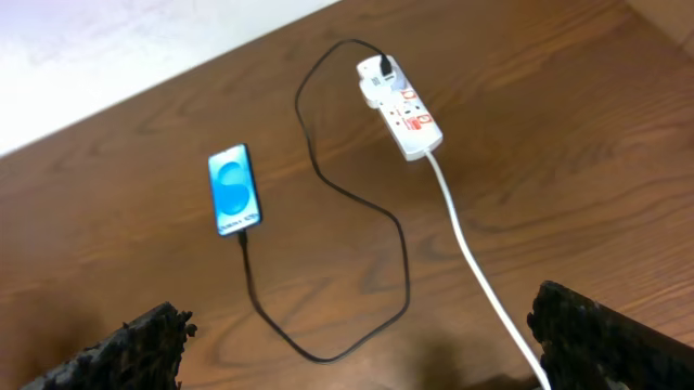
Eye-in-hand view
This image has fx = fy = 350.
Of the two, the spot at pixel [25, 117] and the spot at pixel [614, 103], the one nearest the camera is the spot at pixel [614, 103].
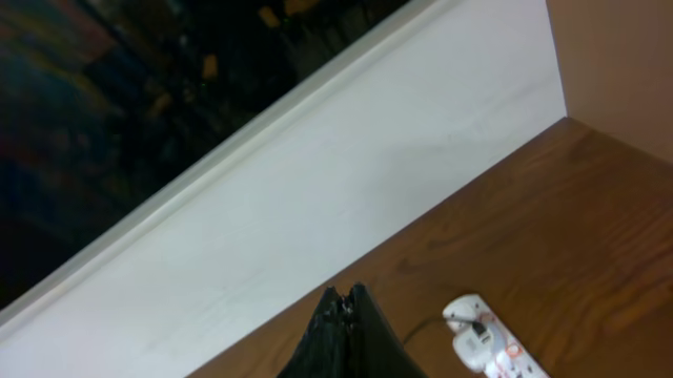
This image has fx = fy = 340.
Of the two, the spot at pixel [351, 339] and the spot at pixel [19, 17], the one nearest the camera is the spot at pixel [351, 339].
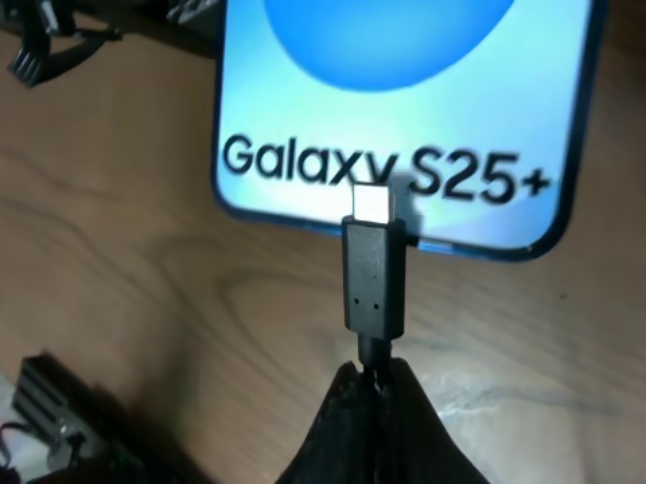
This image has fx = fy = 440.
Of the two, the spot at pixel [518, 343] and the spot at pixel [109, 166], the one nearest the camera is the spot at pixel [518, 343].
